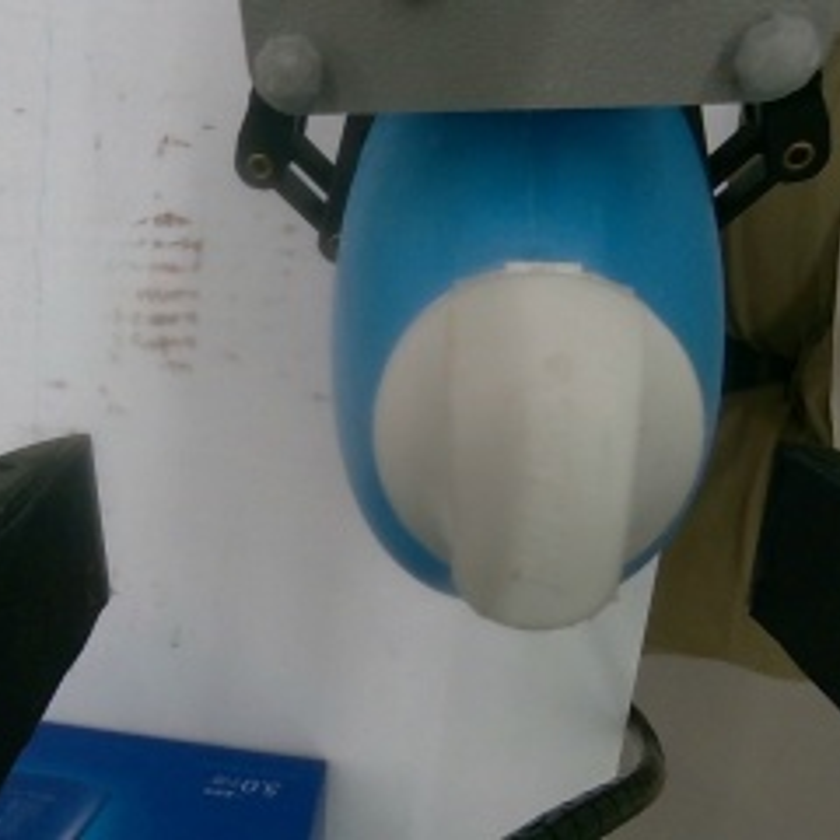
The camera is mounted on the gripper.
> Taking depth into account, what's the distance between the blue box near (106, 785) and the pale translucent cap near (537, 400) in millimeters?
Approximately 360 millimeters
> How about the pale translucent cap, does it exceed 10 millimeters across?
Yes
